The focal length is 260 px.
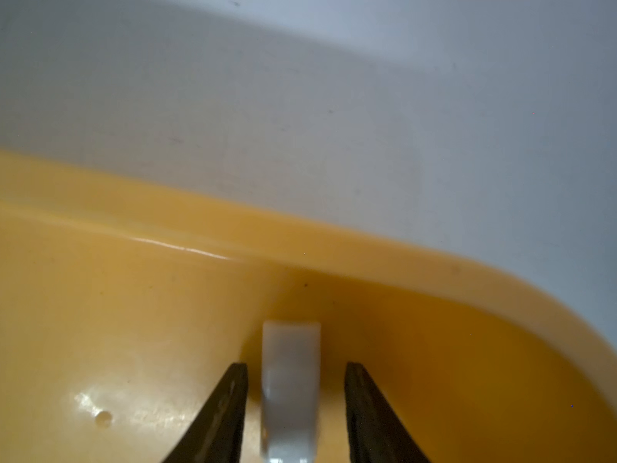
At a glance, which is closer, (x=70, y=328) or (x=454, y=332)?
(x=70, y=328)

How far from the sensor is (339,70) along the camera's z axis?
97mm

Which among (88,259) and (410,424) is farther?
(410,424)

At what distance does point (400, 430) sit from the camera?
66 mm

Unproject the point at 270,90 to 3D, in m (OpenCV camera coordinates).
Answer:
(-0.014, -0.048, 0.094)

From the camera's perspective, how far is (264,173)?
0.10 meters

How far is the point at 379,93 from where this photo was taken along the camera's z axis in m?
0.10

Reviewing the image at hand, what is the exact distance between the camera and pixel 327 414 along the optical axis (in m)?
0.10

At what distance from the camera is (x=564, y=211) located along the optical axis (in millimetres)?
113

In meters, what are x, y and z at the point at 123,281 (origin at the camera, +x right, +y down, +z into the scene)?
(-0.067, 0.017, 0.089)

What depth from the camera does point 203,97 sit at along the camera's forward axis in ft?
0.30

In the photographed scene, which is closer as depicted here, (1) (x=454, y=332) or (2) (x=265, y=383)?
(2) (x=265, y=383)

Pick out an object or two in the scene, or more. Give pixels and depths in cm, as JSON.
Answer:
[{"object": "white drive", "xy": [290, 400], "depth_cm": 8.9}]

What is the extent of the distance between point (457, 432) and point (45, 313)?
0.17m

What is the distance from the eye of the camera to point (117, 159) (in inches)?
3.48

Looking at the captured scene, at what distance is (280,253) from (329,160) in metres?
0.04

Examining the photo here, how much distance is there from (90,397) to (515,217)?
0.17 metres

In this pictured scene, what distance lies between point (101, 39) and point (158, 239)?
0.07m
